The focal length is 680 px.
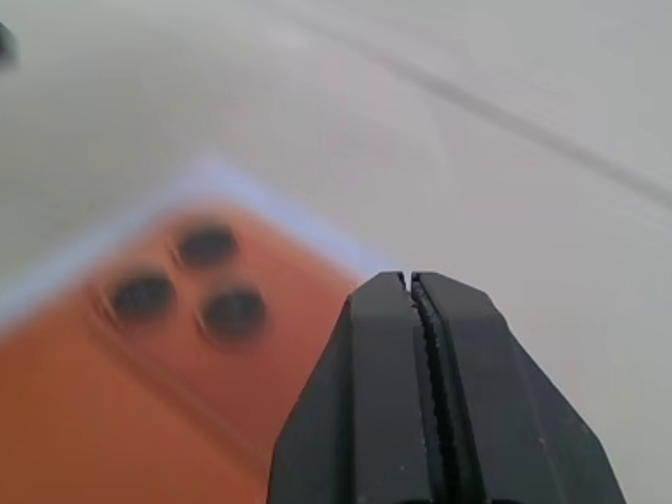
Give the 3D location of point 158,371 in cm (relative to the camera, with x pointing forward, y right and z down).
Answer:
(15.9, -4.1, 2.8)

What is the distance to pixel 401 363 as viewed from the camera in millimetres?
72

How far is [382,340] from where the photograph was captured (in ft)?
0.245

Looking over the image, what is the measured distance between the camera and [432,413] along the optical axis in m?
0.070

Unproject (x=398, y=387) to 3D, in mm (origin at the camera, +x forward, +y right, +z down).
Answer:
(68, 6, 14)

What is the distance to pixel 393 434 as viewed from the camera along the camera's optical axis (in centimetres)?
6.3

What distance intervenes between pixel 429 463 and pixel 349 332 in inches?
0.75

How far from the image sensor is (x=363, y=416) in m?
0.065

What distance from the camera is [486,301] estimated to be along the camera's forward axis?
3.23 inches

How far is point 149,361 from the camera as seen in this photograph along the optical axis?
0.528 feet

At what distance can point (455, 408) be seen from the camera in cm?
6.7

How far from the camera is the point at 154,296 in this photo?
0.572 feet

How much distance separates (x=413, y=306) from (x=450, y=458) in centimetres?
2.3

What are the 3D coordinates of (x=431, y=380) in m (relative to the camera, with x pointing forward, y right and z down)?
(0.073, 0.010, 0.014)

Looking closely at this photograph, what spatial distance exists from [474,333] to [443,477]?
0.055 feet
